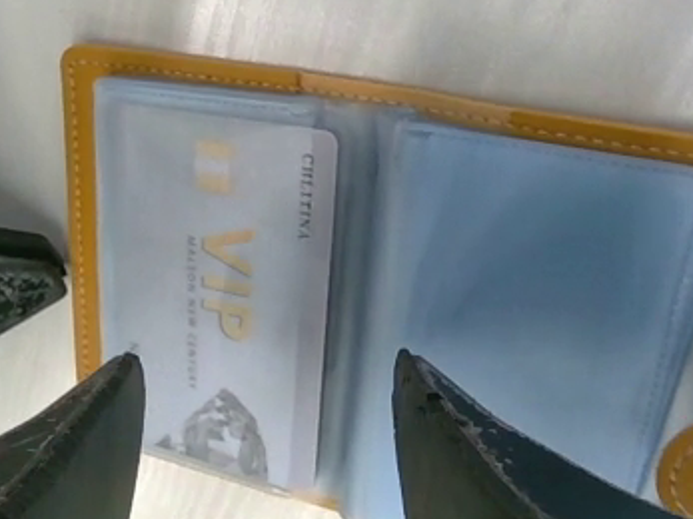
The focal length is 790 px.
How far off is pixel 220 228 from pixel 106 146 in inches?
1.34

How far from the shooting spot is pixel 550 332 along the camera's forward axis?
152 mm

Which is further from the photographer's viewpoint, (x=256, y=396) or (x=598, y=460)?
(x=256, y=396)

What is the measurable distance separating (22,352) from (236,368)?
0.232ft

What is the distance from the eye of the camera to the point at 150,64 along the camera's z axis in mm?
171

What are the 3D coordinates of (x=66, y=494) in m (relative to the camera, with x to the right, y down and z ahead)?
(-0.033, 0.028, 0.090)

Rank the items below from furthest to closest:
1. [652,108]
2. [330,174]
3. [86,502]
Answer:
[330,174], [652,108], [86,502]

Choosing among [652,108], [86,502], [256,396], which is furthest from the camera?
[256,396]

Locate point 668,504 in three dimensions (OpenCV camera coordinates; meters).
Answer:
(0.055, 0.042, 0.138)

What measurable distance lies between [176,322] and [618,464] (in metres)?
0.10

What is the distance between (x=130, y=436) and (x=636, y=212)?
0.10m

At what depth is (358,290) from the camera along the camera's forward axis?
0.17m

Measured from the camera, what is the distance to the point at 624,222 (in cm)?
14.0

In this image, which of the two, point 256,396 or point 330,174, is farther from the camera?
point 256,396

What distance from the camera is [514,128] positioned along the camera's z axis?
0.488ft

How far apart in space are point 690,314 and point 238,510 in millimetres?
124

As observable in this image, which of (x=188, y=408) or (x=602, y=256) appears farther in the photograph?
(x=188, y=408)

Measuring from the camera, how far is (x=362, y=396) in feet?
0.58

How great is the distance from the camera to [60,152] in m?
0.19

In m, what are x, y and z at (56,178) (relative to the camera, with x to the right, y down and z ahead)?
(-0.072, -0.020, 0.191)

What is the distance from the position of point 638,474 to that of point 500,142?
70 millimetres

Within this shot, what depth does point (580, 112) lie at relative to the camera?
0.14 m

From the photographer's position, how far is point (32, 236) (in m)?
0.19
